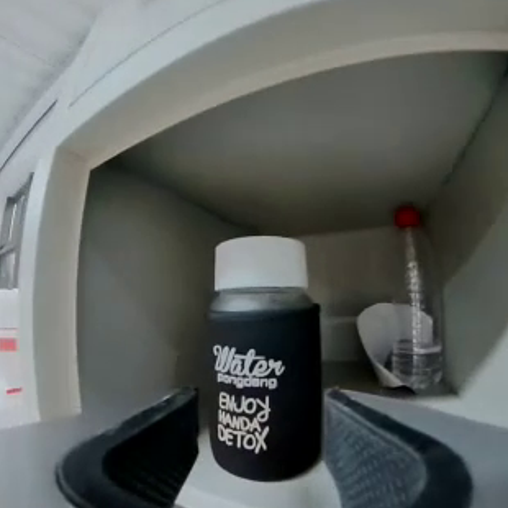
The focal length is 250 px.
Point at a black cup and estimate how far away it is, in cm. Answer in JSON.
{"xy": [264, 384], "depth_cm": 13.5}
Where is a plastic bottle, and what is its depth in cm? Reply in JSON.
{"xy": [407, 299], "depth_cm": 31.2}
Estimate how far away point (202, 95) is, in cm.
9.0
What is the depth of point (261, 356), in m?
0.137
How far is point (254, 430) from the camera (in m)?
0.132
